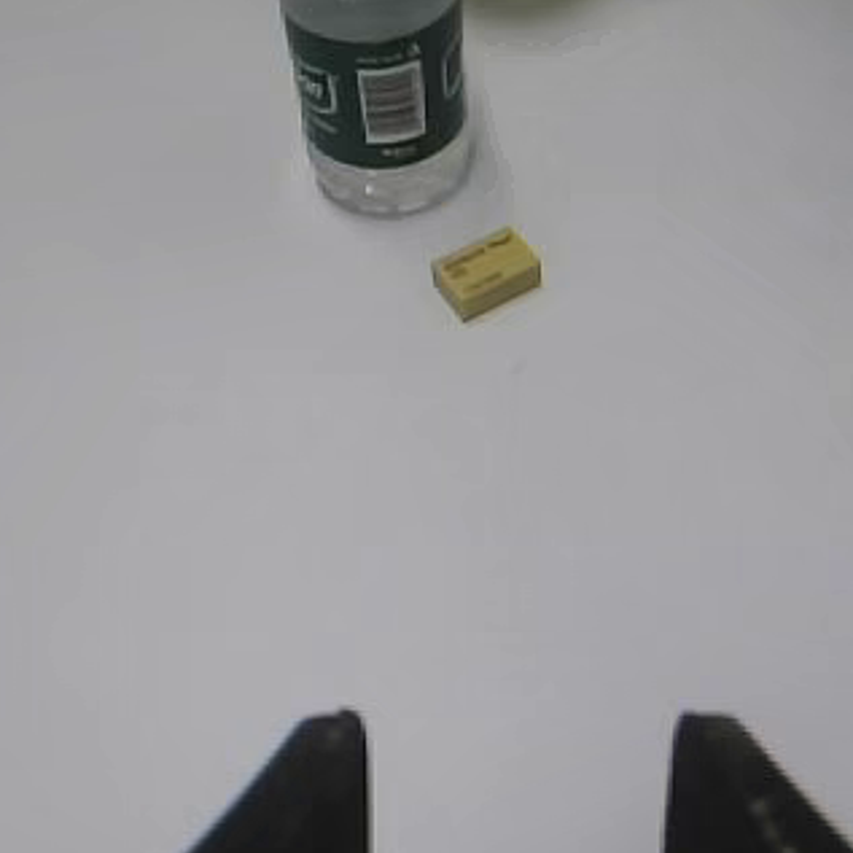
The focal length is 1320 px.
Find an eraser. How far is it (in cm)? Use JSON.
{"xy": [480, 275], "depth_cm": 44.0}
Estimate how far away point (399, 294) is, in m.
0.452
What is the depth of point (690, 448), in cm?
41.2
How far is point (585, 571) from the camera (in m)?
0.387
